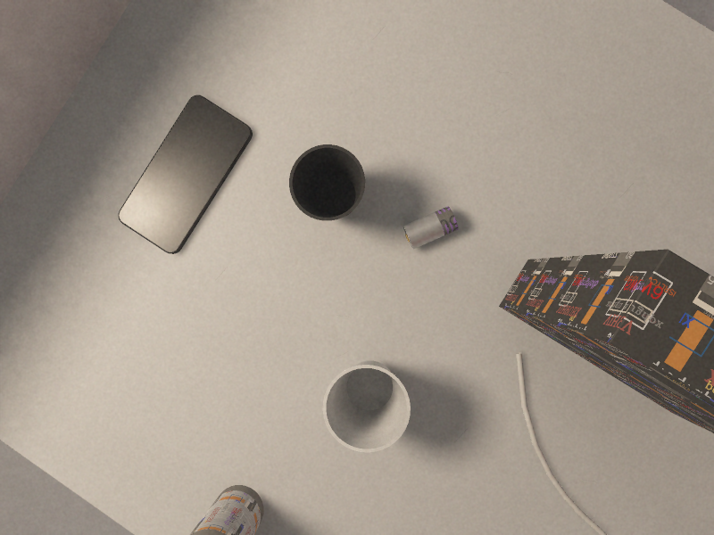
Query: What's the z-distance of the cup at pixel [366, 407] from the camera? Use a full sentence.
Result: The picture puts the cup at pixel [366, 407] at a depth of 22.7 in.
Query: What's the distance from my viewpoint to the battery at pixel [430, 227]? Use a full sentence.
Result: Relative to the camera, the battery at pixel [430, 227] sits at a depth of 21.7 in.
Query: If I'm looking through this camera, how far away is the surface at [170, 306]? Use a full sentence.
Result: The surface at [170, 306] is at a depth of 23.3 in.
Query: What depth does the camera see the surface at [574, 322] at? Use a full sentence.
Result: The z-distance from the camera to the surface at [574, 322] is 13.7 in.
Query: What's the depth to the surface at [381, 202]? Use a full sentence.
Result: From the lens, the surface at [381, 202] is about 22.8 in away.
Query: please estimate depth for the phone at pixel [185, 174]
Use a full sentence.
Result: Along the camera's viewing axis, the phone at pixel [185, 174] is 23.0 in out.
Query: The surface at [562, 327] is how far from the camera? Use a full sentence.
Result: From the viewpoint of this photo, the surface at [562, 327] is 14.3 in away.
